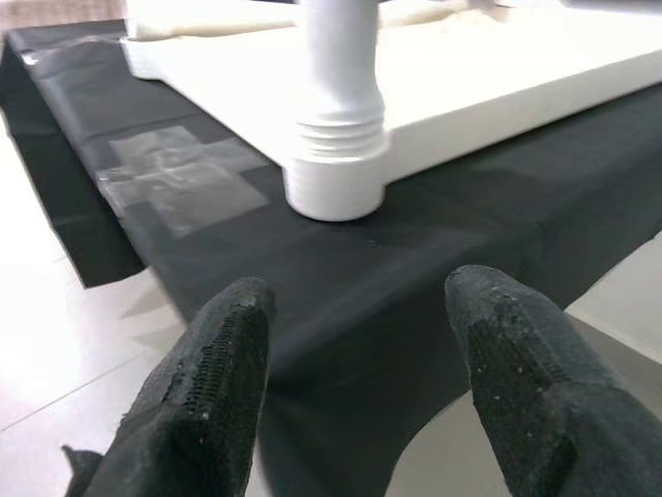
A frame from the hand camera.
Taking depth into account, the black cloth located at (x=208, y=269) and the point at (x=229, y=443) are 12.4 cm apart.
As the crow flies, the point at (x=552, y=207) to the point at (x=422, y=31) is 35.2 cm.
The black cloth located at (x=208, y=269) lies at roughly 18.1 cm from the camera.
As the crow flies, the point at (x=238, y=230) to the point at (x=344, y=155) is 6.4 cm.
Of the point at (x=238, y=230) and the point at (x=229, y=443), the one in front from the camera's view is the point at (x=229, y=443).
From the lens, the point at (x=344, y=155) is about 19.3 cm away.
Looking through the camera, the point at (x=552, y=207) is about 22.7 cm away.
The z-distance from the camera to the point at (x=422, y=31) is 48.7 cm.
